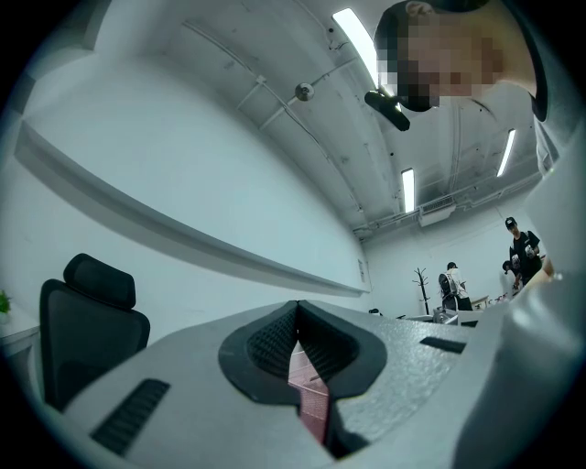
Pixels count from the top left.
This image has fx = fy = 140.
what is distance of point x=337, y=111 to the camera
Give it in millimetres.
1544
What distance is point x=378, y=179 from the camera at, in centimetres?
252.1
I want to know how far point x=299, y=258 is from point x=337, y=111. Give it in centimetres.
208.1
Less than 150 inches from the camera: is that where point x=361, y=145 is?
yes
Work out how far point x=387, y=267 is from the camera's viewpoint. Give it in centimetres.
345.5
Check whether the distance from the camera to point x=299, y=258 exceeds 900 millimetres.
yes
